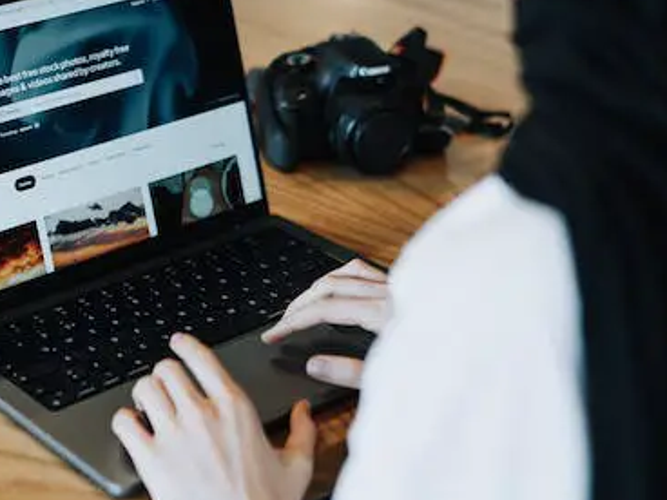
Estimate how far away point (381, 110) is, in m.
1.36
